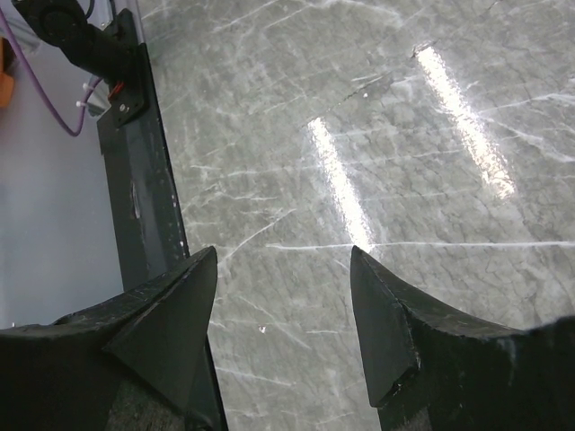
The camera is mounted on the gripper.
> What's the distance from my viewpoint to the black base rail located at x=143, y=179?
about 473 mm
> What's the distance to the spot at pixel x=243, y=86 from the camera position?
about 411 mm
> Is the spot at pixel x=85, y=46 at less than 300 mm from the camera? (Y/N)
N
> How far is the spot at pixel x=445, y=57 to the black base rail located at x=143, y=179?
about 384 mm
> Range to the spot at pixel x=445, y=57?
about 296 mm
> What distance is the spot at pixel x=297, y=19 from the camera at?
about 384 mm
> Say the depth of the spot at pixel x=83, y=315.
about 81 mm
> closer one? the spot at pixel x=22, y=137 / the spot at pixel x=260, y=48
the spot at pixel x=260, y=48
